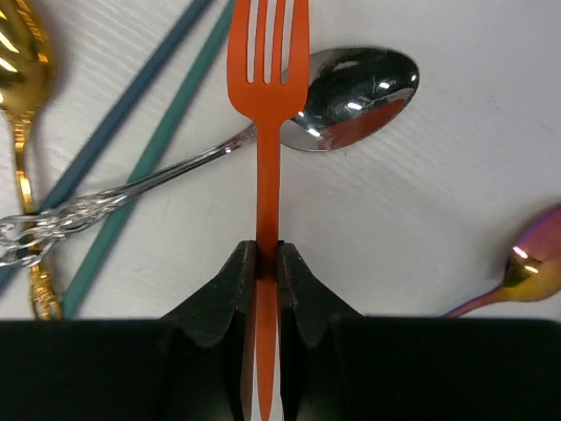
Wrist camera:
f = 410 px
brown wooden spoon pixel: Can't see any brown wooden spoon
distance from the silver spoon seen at 353,111 to the spot at 460,238: 80 mm
orange fork visible: Yes
depth of the spot at 33,267: 155 mm
